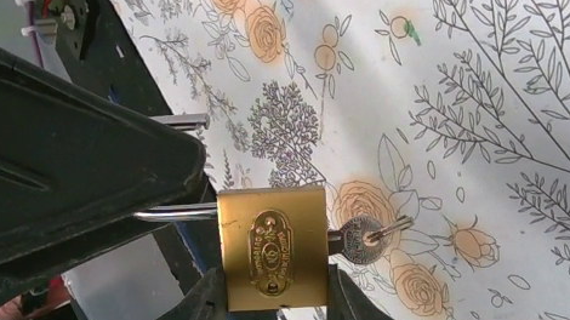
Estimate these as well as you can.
Range to the brass padlock @ (272, 227) in m? Roughly is fine. Reply in plain English. Answer: The brass padlock @ (272, 227) appears at a camera distance of 0.14 meters.
What does the brass padlock @ (272, 227) measure across in m? Roughly is fine. Reply in plain English. Answer: Edge to edge, the brass padlock @ (272, 227) spans 0.03 meters.
